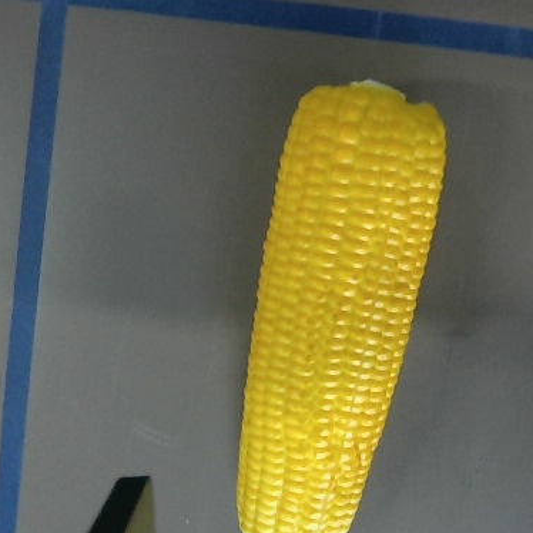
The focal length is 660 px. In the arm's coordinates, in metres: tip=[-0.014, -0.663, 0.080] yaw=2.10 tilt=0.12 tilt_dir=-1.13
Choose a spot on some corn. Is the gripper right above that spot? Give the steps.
Corn: at (344, 366)
Going straight down, the gripper lands at: (354, 429)
Offset right in the picture ≈ -0.003 m
Offset up in the picture ≈ 0.020 m
Picture right, in the arm's axes = (cos(yaw), sin(yaw)) = (cos(2.10), sin(2.10)) = (-0.505, 0.863)
Picture up, in the arm's axes = (-sin(yaw), cos(yaw)) = (-0.863, -0.505)
Move = offset right · picture right + offset up · picture up = -0.003 · (-0.505, 0.863) + 0.020 · (-0.863, -0.505) = (-0.016, -0.013) m
Target = tip + move = (-0.014, -0.663) + (-0.016, -0.013) = (-0.030, -0.676) m
Length of the move = √((-0.016)² + (-0.013)²) = 0.021 m
Lined up (within 0.02 m)? 0.021 ≥ 0.02, so no
